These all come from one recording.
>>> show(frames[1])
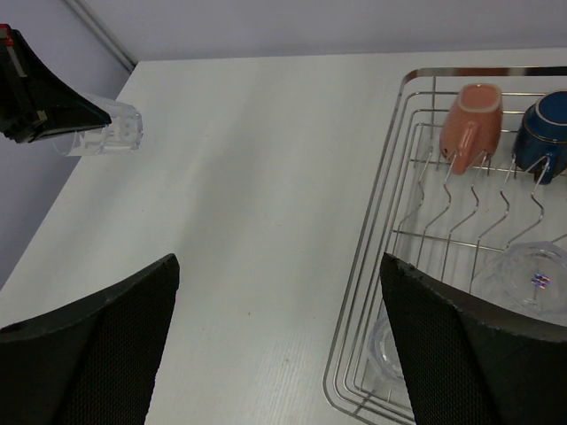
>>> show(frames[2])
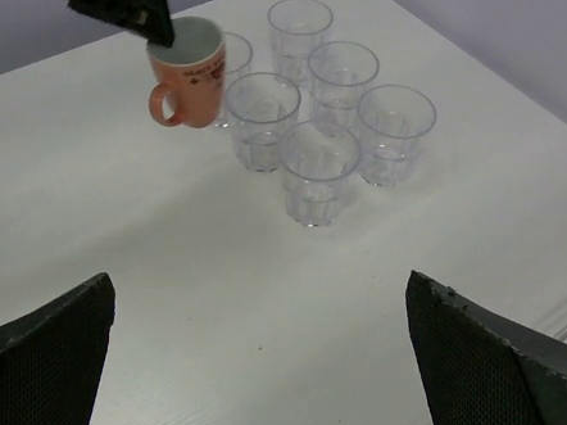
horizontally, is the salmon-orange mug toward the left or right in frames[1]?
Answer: Right.
